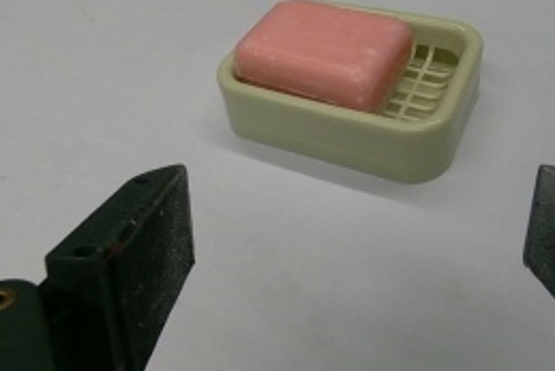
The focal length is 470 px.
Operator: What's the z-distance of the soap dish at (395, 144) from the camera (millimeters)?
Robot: 202 millimeters
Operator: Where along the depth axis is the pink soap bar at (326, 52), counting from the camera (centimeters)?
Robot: 21.6 centimeters
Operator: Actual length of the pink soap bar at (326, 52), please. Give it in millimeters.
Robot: 77 millimeters
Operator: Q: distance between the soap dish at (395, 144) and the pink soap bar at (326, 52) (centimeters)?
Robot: 5.5 centimeters
